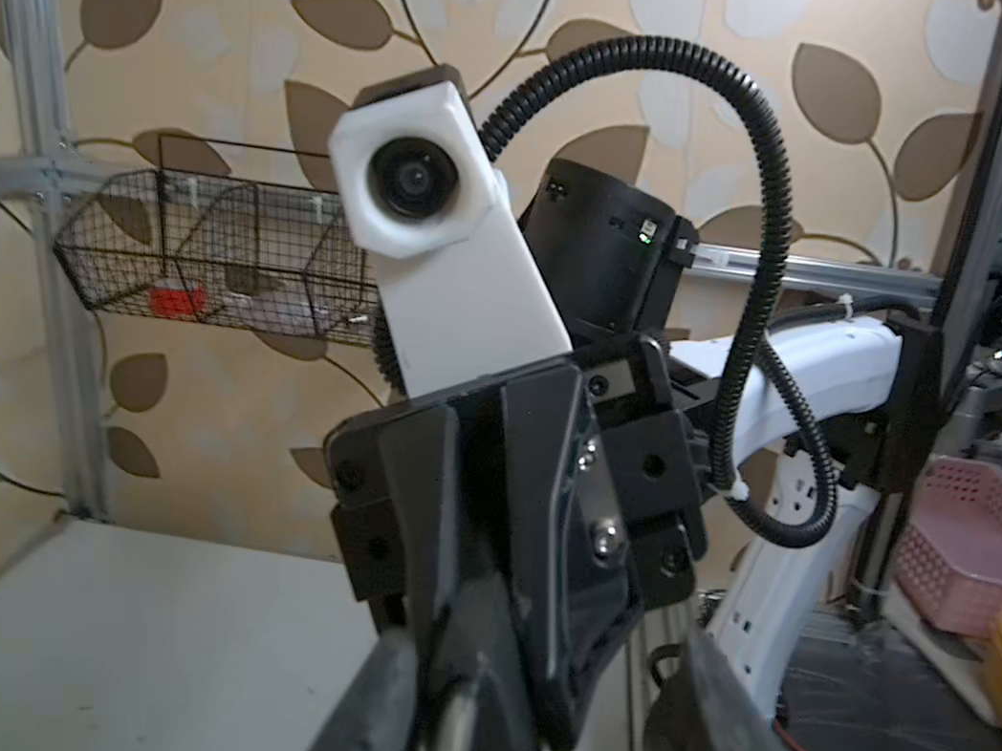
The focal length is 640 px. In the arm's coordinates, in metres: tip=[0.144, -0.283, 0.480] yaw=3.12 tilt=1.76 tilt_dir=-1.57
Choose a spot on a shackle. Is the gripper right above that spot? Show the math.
Shackle: at (455, 750)
Going straight down, the gripper lands at: (541, 716)
Error right in the picture ≈ -0.011 m
Error up in the picture ≈ -0.017 m
Picture right, in the arm's axes = (cos(yaw), sin(yaw)) = (cos(3.12), sin(3.12)) = (-1.000, 0.022)
Picture up, in the arm's axes = (-sin(yaw), cos(yaw)) = (-0.022, -1.000)
Move = error right × picture right + error up × picture up = -0.011 × (-1.000, 0.022) + (-0.017) × (-0.022, -1.000) = (0.011, 0.017) m
Goal = tip + move = (0.144, -0.283) + (0.011, 0.017) = (0.155, -0.266) m
Length of the move = √(0.011² + 0.017²) = 0.02025 m
Lined up (within 0.02 m)? 0.02025 ≥ 0.02, so no
